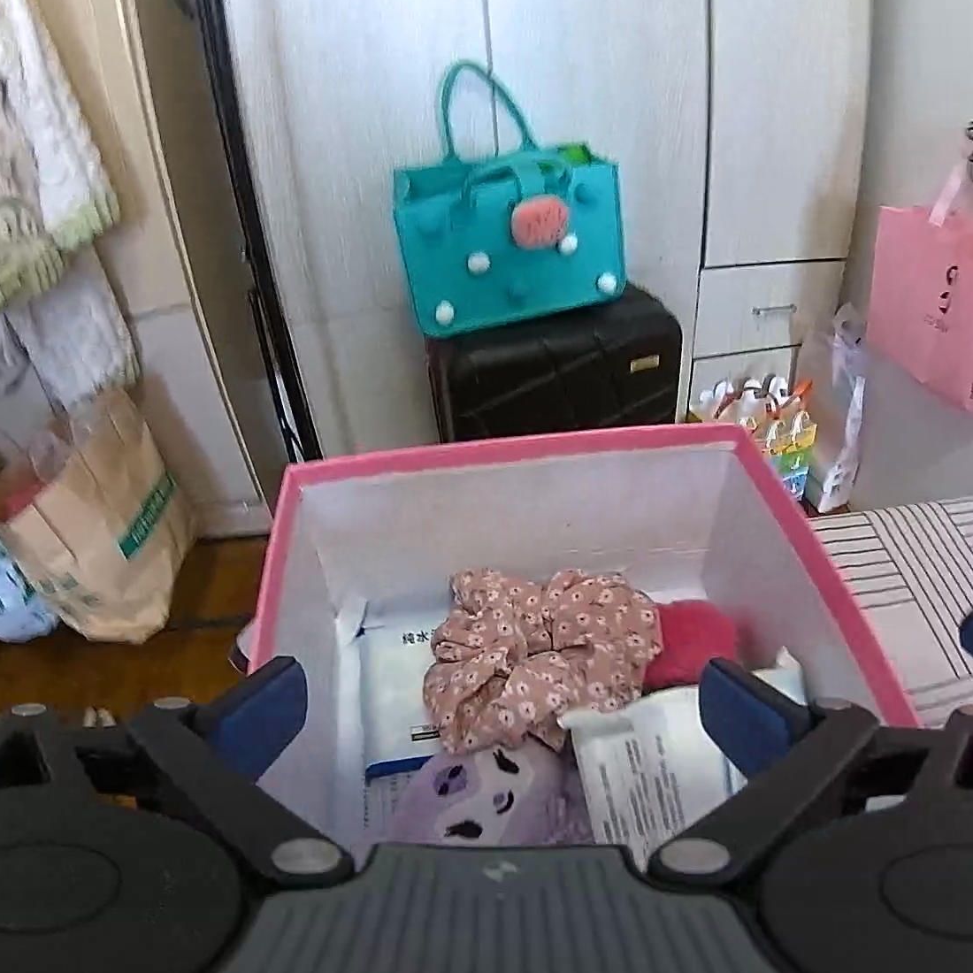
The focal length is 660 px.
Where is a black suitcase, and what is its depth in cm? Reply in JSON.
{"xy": [593, 367], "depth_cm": 88.4}
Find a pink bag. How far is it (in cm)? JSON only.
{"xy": [946, 315], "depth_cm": 80.0}
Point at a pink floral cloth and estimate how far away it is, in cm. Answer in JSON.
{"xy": [519, 651], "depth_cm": 27.0}
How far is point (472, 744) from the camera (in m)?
0.240
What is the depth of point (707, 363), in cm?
121.3
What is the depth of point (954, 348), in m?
0.794
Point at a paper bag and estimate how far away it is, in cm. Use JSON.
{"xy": [102, 539], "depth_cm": 87.1}
